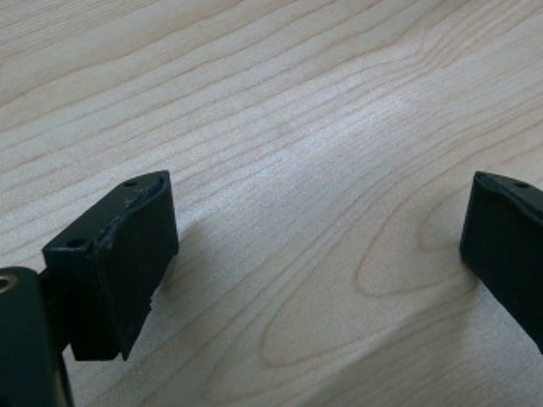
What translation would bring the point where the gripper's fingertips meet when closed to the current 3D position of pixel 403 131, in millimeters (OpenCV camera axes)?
(25, -29, 2)

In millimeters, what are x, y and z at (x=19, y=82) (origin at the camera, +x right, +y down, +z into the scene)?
(-84, -41, 127)

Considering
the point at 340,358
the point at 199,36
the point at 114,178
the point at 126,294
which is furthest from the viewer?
the point at 199,36

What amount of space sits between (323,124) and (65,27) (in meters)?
0.102

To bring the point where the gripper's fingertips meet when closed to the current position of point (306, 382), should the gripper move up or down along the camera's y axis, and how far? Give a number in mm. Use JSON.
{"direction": "down", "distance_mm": 36}

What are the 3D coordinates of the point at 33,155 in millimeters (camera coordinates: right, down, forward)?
(-73, -15, 116)

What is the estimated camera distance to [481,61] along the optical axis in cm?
12.4

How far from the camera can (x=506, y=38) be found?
0.421 feet

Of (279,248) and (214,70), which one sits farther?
(214,70)

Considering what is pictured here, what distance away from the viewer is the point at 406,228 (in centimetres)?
10.1

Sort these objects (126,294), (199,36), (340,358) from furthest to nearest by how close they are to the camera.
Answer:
(199,36)
(340,358)
(126,294)

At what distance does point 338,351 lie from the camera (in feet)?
0.293

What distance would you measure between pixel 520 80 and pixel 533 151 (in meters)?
0.029

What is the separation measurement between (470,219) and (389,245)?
0.022 meters

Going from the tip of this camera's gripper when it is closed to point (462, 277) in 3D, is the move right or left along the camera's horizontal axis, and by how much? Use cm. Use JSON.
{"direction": "right", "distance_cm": 3.4}

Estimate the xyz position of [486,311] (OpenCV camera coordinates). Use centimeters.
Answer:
(5.5, 2.8, 9.1)

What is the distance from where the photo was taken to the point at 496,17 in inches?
5.23

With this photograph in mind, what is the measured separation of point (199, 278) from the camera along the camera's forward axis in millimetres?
98

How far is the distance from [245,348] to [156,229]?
37mm

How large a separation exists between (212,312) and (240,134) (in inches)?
2.13

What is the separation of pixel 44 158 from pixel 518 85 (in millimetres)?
155

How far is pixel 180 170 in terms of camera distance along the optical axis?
0.366ft

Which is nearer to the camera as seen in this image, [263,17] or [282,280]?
[282,280]

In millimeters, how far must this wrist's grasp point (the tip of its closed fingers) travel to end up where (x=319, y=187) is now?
12

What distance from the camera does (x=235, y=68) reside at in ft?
0.416

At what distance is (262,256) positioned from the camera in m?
0.100
